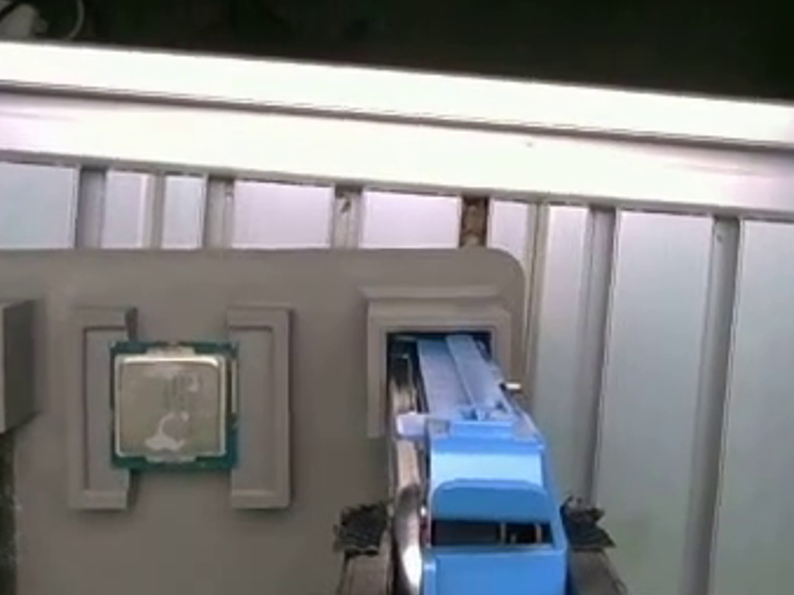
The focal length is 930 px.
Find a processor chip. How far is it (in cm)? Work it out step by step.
Pixel: (172, 387)
Edge pixels: (174, 345), (174, 467)
Apparent size = 467 − 345 = 122 px
Real size ≈ 3.6 cm
Distance = focal length × real size / apparent size = 930 × 3.6 / 122 = 27.4 cm
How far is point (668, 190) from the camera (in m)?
0.292
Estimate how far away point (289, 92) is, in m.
0.288
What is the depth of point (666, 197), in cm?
29.2
